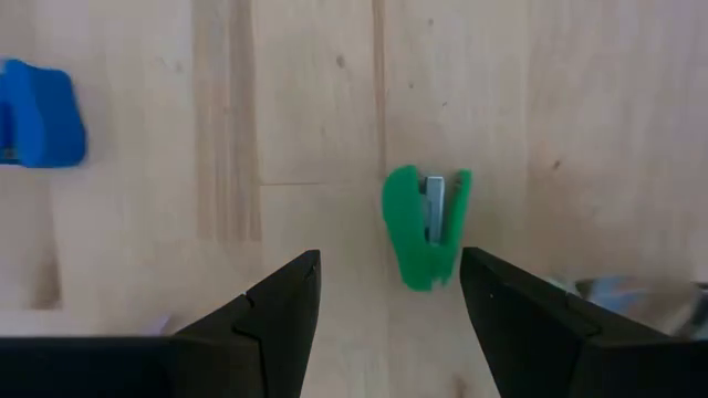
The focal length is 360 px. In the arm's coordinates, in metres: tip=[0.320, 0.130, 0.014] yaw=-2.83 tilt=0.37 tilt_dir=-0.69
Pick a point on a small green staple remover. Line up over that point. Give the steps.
Small green staple remover: pixel (426, 224)
Going straight down, the gripper lands at: (391, 255)
Gap right in the picture ≈ 0.011 m
Gap up in the picture ≈ 0.010 m
Picture right, in the arm's axes = (cos(yaw), sin(yaw)) = (cos(-2.83), sin(-2.83)) = (-0.952, -0.307)
Picture up, in the arm's axes = (-sin(yaw), cos(yaw)) = (0.307, -0.952)
Move = gap right × picture right + gap up × picture up = 0.011 × (-0.952, -0.307) + 0.010 × (0.307, -0.952) = (-0.007, -0.013) m
New position = tip + move = (0.320, 0.130) + (-0.007, -0.013) = (0.313, 0.117) m
Distance to move = √((-0.007)² + (-0.013)²) = 0.015 m
Lined up to begin with (within 0.02 m)? 0.015 < 0.02, so yes
